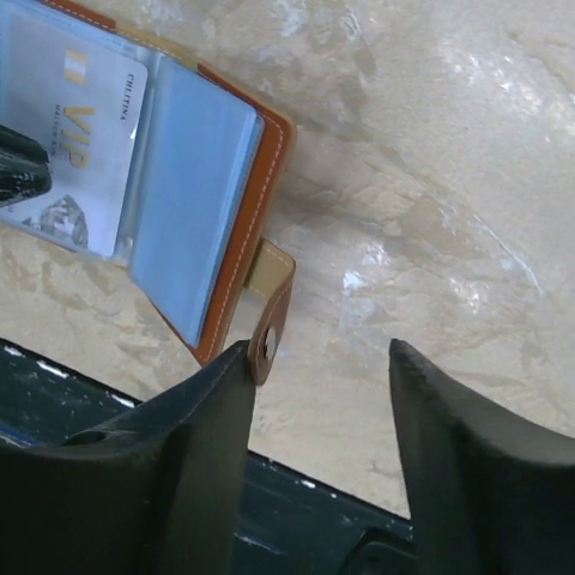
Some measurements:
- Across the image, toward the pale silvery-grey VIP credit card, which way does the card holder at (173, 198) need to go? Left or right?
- Left
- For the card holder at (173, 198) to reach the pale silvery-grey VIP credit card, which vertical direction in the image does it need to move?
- Up
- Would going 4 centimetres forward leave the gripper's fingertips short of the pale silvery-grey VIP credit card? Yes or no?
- Yes
